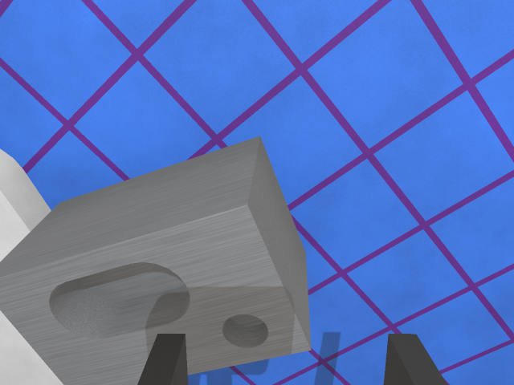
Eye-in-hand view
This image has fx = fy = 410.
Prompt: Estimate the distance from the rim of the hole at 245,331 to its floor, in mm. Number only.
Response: 13

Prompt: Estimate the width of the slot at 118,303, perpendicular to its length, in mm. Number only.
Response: 35

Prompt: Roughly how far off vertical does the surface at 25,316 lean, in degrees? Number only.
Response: 90

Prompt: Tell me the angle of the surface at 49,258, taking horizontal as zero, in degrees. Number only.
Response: 90

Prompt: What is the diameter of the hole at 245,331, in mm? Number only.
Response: 20

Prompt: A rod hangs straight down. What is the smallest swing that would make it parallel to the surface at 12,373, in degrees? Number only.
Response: 90

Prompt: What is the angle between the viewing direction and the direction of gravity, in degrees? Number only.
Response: 28

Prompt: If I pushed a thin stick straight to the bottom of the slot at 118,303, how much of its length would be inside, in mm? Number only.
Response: 25

